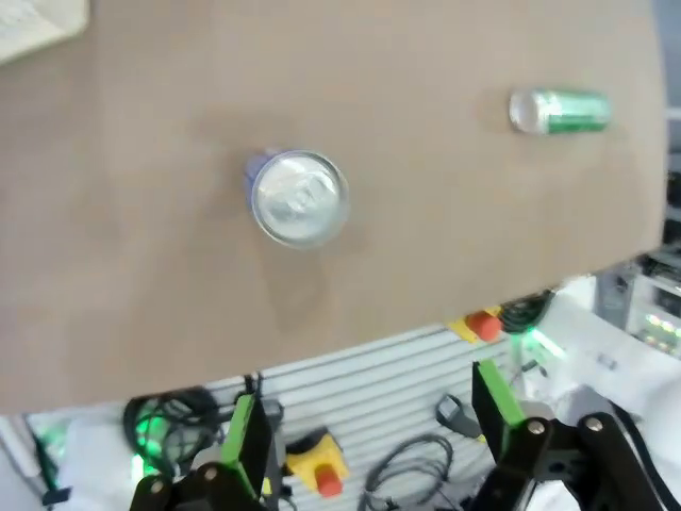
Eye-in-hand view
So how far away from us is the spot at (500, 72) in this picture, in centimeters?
35.5 centimeters
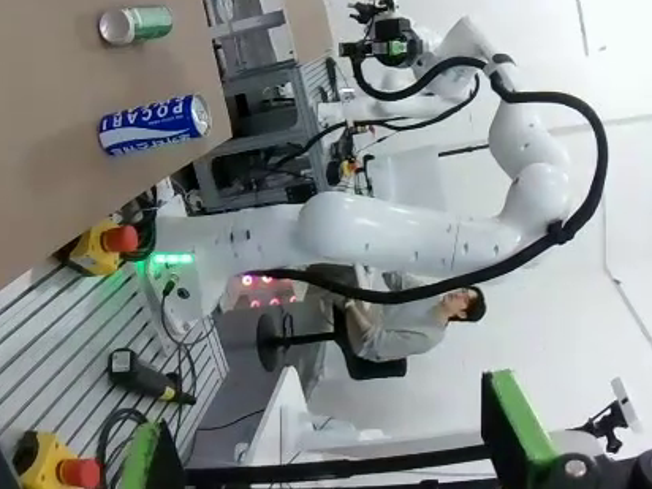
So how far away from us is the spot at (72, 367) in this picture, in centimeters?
74.3 centimeters
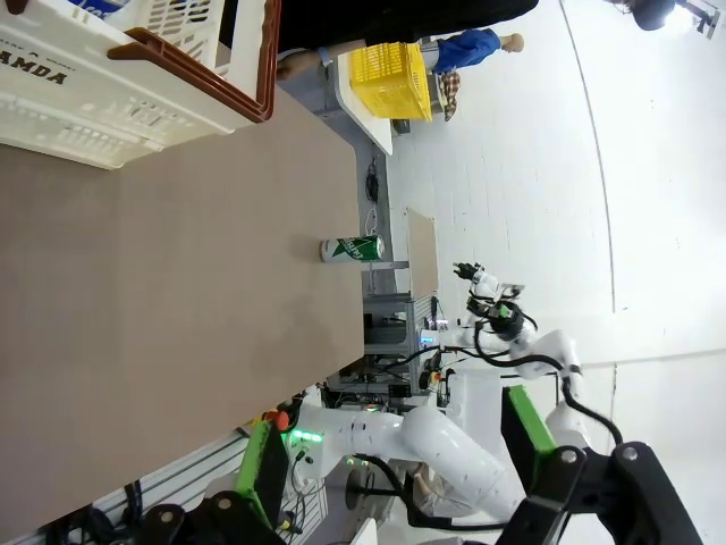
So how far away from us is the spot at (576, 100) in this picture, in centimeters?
390.4 centimeters
